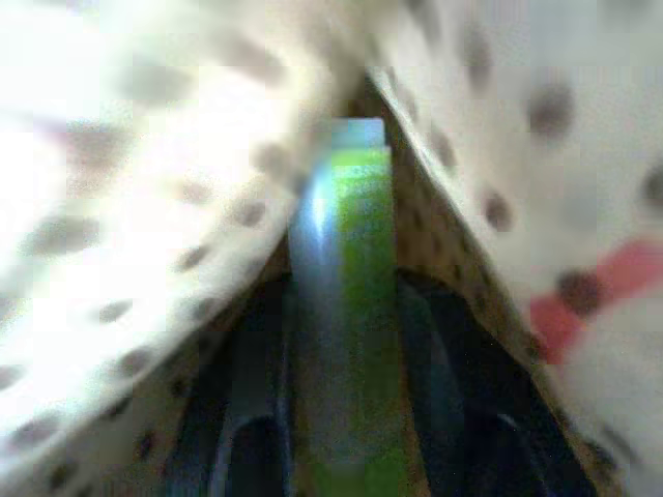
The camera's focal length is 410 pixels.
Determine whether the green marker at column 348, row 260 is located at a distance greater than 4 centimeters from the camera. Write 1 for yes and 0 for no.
1
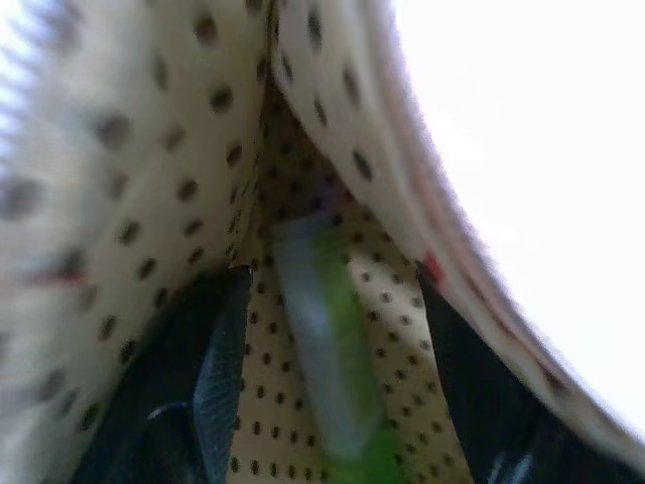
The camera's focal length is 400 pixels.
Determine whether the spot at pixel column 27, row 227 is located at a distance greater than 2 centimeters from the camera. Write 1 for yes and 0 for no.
1
